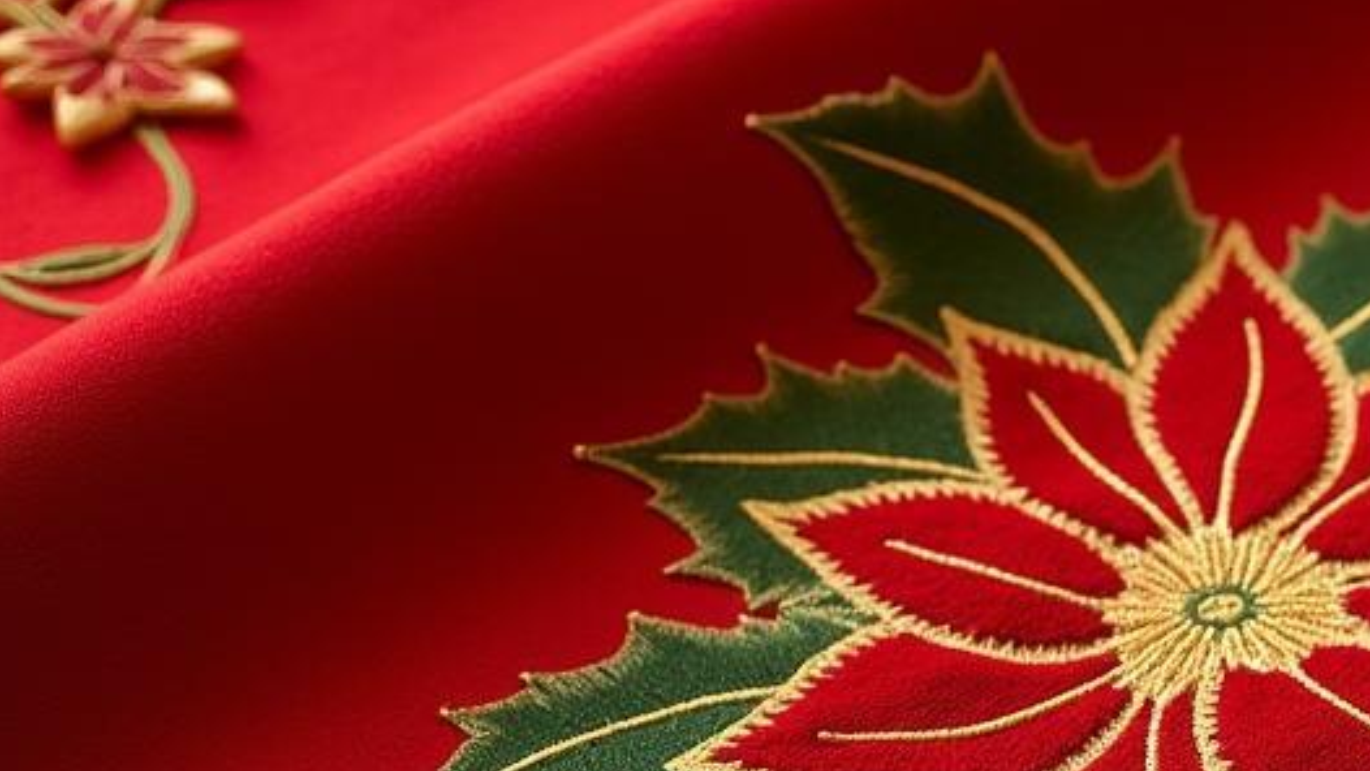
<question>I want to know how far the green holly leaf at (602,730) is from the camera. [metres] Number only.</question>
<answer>0.813</answer>
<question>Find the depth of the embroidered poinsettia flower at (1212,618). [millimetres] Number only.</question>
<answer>837</answer>
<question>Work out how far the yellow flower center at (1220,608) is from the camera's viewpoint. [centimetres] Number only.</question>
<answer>83.9</answer>
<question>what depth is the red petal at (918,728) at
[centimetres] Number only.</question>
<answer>81.3</answer>
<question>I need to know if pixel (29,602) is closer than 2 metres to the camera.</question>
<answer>Yes.</answer>
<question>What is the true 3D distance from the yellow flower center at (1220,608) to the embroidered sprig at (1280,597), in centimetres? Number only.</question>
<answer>1.0</answer>
